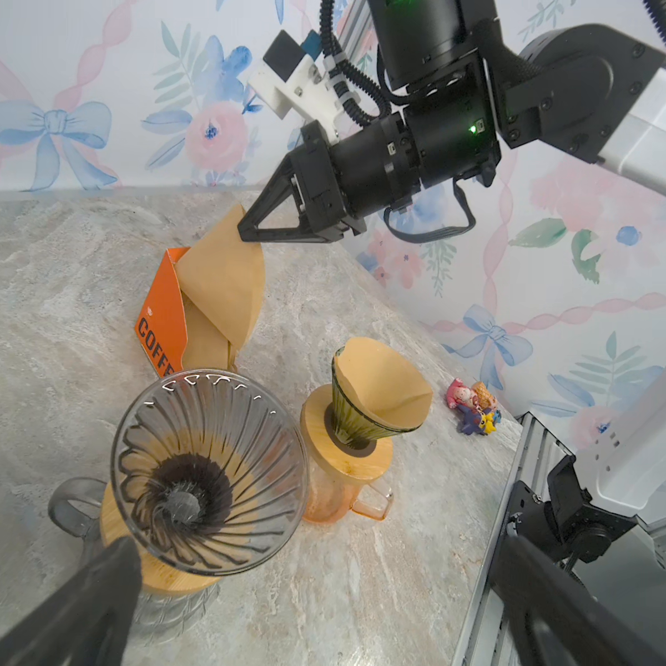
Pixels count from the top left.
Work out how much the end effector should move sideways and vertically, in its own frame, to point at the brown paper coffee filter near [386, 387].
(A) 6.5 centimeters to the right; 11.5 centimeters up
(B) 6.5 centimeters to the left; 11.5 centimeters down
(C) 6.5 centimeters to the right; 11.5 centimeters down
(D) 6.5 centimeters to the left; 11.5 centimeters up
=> C
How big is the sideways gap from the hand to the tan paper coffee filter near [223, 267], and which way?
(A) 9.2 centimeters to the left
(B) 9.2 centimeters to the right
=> A
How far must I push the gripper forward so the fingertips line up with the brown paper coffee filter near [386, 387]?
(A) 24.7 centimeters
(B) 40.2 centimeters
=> A
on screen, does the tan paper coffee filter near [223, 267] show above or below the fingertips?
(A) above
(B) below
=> A
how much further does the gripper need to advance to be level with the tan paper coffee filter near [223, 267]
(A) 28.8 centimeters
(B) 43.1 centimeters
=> A
